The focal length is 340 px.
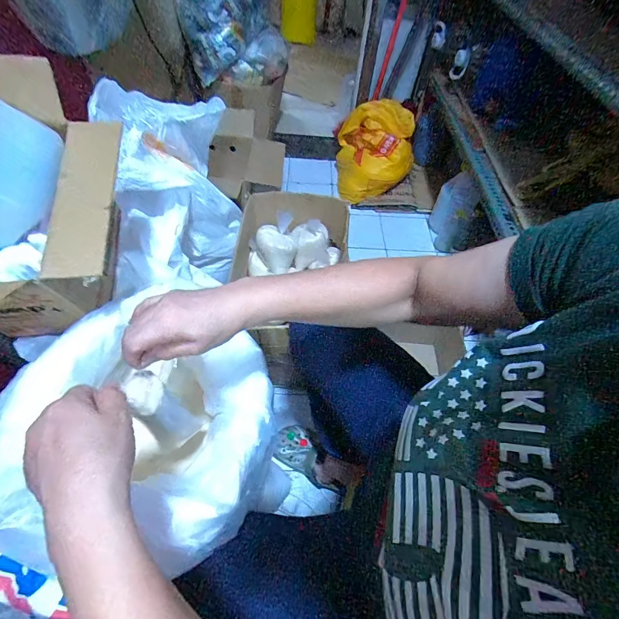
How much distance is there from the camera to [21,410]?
390 mm

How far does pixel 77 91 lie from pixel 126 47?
0.786ft

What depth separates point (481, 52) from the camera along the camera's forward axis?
1075mm

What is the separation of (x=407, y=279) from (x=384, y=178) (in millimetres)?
1229

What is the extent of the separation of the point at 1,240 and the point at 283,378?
1.463ft

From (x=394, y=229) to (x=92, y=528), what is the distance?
144.4cm

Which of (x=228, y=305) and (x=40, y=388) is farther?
(x=40, y=388)

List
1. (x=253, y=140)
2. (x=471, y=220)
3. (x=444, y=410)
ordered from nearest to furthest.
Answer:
(x=444, y=410), (x=471, y=220), (x=253, y=140)

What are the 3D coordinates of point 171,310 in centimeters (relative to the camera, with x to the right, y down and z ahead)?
(-12.8, 0.1, 31.8)

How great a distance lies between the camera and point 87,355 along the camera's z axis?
0.452m

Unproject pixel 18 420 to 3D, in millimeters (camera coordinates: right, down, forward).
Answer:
(-327, 124, 385)

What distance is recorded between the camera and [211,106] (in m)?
0.725

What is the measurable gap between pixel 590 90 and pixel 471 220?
56.0cm

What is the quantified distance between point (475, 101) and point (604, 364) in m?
1.438

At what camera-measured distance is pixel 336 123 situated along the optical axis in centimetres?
170.8

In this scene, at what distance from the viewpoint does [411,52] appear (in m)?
1.354

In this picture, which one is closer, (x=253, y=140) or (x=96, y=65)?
(x=96, y=65)

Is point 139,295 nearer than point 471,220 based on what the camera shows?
Yes

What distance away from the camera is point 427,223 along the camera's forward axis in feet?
4.755

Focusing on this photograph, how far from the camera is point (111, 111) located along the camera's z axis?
2.221 ft

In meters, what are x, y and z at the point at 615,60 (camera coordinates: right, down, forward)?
(0.558, -0.455, 0.626)

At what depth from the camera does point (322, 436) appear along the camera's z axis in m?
0.476

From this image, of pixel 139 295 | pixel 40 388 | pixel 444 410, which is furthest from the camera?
pixel 139 295
